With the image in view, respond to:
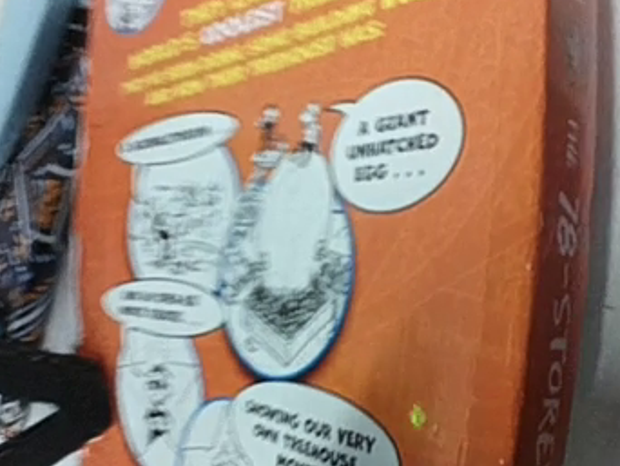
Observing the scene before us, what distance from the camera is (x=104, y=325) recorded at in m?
0.162

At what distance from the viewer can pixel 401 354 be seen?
0.098 m

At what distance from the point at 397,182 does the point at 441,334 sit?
0.087 ft

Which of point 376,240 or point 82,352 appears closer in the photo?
point 376,240

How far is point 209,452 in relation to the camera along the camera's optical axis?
0.422ft

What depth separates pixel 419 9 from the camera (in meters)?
0.104

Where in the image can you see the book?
(334,242)

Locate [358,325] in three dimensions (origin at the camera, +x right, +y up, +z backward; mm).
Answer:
(8, -16, -105)

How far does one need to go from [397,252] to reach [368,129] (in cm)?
2.3

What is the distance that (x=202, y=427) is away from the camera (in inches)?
5.17

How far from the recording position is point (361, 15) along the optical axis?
11.3 centimetres

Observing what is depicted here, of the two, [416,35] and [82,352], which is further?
[82,352]

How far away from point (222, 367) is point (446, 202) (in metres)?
0.061

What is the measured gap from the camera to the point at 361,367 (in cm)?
10.4

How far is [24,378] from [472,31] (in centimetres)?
13.9

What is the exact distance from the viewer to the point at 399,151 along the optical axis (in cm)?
10.3

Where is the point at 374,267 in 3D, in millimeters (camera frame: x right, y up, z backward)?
(11, -6, -104)
